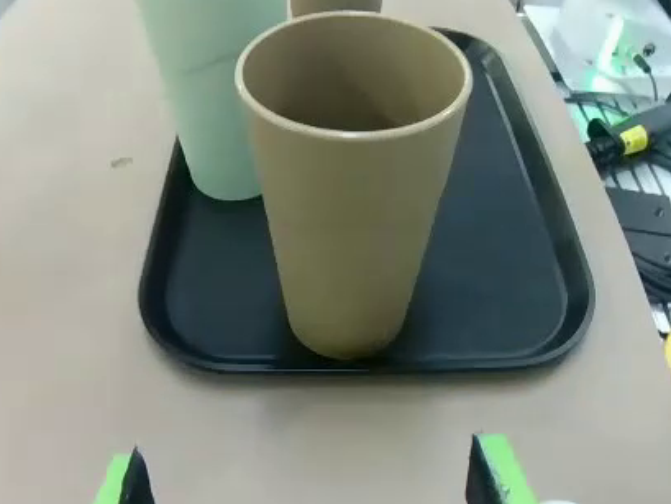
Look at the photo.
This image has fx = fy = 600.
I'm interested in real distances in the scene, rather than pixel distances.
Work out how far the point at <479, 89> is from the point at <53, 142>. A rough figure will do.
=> They're about 35 cm apart.
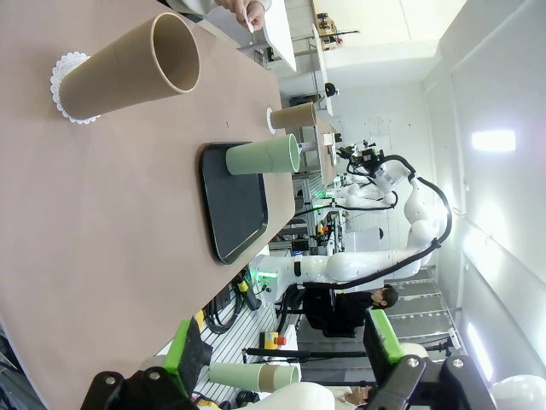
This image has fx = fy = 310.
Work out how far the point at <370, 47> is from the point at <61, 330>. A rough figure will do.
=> They're about 442 cm apart.
